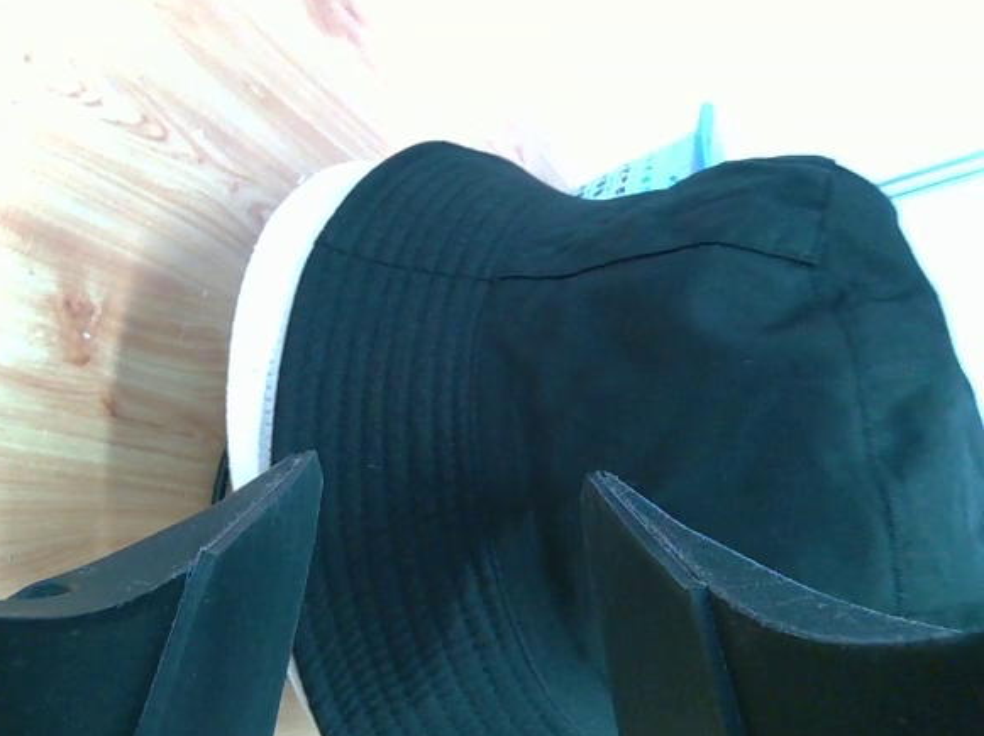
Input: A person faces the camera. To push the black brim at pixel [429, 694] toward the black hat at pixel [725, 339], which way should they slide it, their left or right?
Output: Left.
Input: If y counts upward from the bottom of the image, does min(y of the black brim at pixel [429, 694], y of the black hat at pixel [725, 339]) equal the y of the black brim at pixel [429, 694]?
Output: Yes.
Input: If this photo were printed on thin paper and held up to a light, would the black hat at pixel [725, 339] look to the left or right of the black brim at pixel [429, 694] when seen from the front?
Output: Right.
